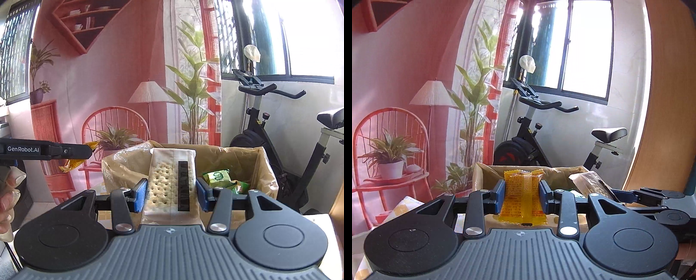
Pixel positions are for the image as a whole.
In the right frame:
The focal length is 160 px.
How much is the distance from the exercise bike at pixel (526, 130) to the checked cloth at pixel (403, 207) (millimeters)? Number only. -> 990
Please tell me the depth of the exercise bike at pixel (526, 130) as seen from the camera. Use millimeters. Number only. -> 1236
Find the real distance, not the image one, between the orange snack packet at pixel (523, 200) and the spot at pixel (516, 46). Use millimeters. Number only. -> 1835
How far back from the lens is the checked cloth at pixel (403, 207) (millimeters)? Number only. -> 411
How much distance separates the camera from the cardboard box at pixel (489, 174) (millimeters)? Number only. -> 375
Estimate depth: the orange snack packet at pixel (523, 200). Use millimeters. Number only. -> 132
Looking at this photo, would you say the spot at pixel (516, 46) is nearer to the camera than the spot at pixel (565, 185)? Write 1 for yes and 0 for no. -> 0
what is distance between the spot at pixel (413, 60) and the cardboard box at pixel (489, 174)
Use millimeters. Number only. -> 600
